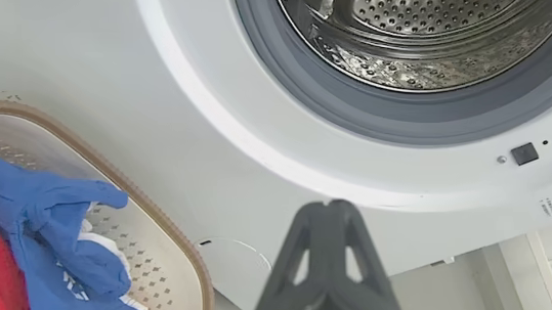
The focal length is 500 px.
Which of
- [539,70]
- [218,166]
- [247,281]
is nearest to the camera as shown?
[539,70]

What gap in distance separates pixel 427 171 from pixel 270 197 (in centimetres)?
17.6

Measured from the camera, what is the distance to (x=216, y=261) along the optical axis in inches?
26.38

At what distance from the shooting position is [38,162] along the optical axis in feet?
1.62

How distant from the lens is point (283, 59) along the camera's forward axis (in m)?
0.48

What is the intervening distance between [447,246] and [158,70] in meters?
0.36

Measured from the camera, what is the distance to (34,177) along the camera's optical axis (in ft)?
1.40

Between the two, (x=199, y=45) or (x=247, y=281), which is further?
(x=247, y=281)

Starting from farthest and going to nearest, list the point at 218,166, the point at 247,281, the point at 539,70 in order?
the point at 247,281, the point at 218,166, the point at 539,70

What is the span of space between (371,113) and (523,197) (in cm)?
18.3

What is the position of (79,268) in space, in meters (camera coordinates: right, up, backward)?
(-0.174, -0.103, -0.474)

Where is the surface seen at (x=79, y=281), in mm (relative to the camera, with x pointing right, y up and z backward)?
(-183, -120, -497)

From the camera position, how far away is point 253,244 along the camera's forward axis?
2.071ft

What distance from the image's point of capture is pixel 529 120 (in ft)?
1.51

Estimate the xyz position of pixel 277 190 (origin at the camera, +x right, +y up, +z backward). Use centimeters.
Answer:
(0.1, -4.0, -56.2)

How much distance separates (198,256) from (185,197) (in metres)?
0.08

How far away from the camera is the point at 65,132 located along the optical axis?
485 millimetres

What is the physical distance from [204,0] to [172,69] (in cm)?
7.1

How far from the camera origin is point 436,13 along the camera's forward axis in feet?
2.67

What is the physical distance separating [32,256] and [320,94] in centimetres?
28.2

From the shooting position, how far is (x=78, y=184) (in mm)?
445

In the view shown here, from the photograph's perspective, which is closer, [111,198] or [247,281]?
[111,198]
